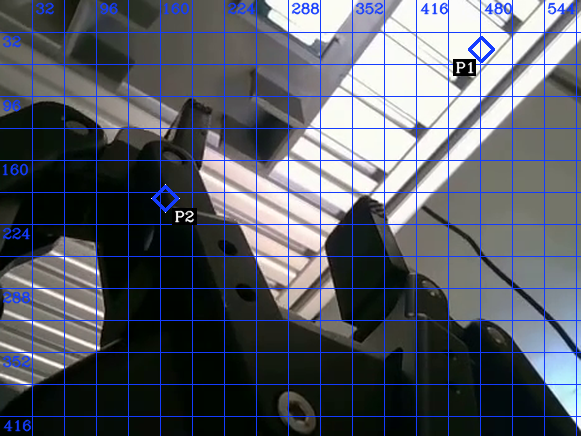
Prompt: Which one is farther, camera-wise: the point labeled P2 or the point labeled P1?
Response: the point labeled P1

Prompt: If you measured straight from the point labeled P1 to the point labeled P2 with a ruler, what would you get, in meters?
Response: around 0.259 m

